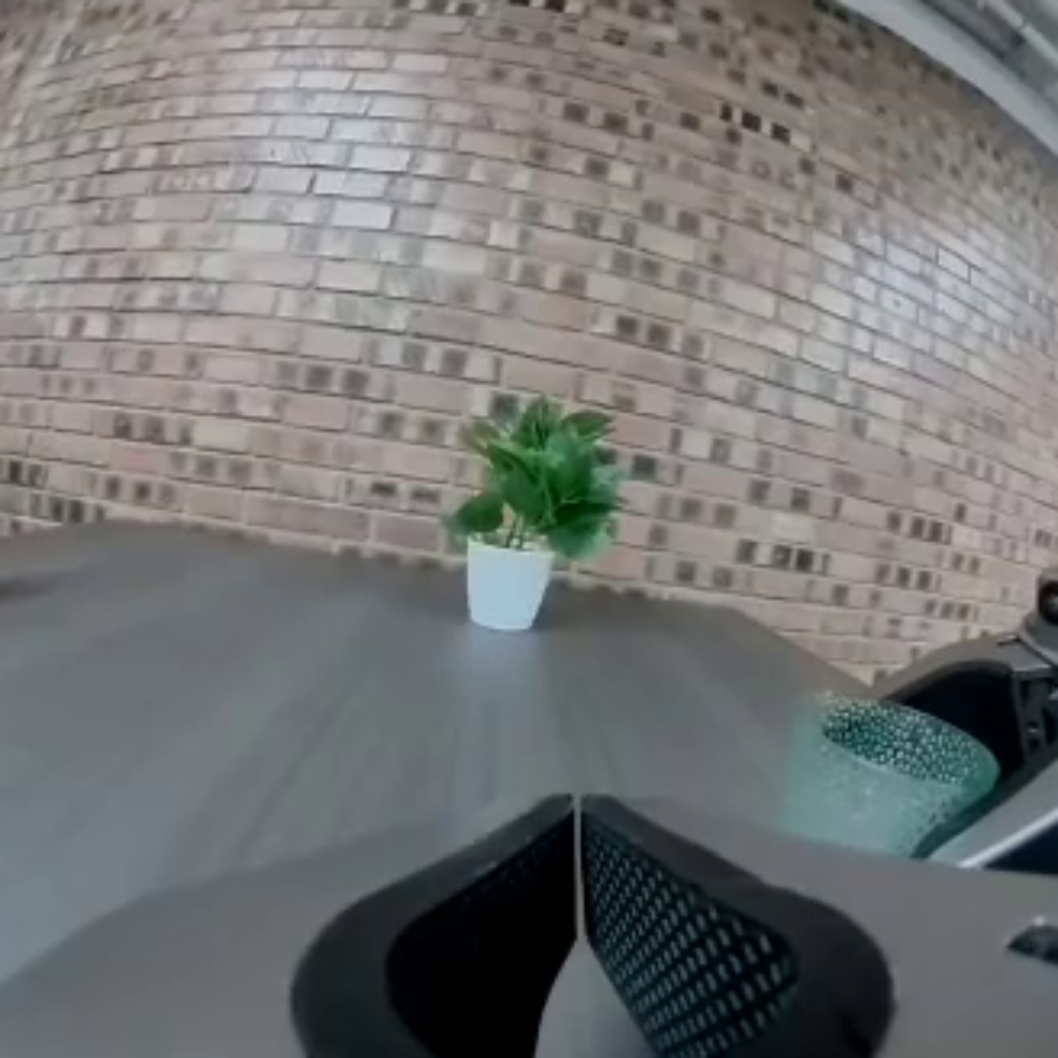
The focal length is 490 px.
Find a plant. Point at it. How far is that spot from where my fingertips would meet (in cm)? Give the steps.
Where the fingertips would meet: at (621, 770), depth: about 11.0 cm
Plant: at (549, 488), depth: about 50.8 cm
Ahead = object depth - fingertip depth = 50.8 - 11.0 = 39.8 cm
Right of the fingertips: about -4.8 cm
Down from the fingertips: about -11.5 cm
Total distance = sqrt(ahead^2 + right^2 + down^2) = sqrt(39.8^2 + (-4.8)^2 + (-11.5)^2) = 41.7 cm
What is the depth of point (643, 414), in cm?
85.2
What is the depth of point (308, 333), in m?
0.730
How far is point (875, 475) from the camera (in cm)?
95.7
